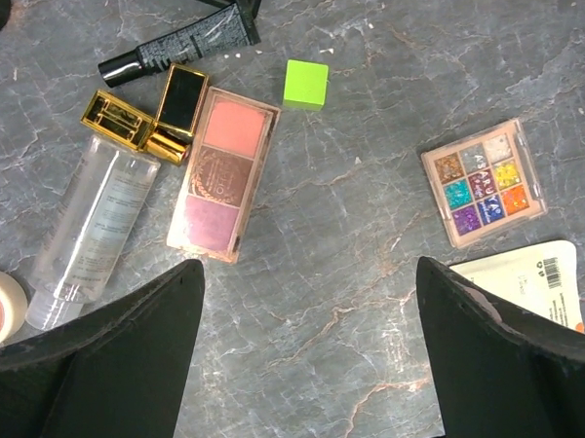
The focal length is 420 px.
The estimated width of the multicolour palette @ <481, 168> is 7.2 cm.
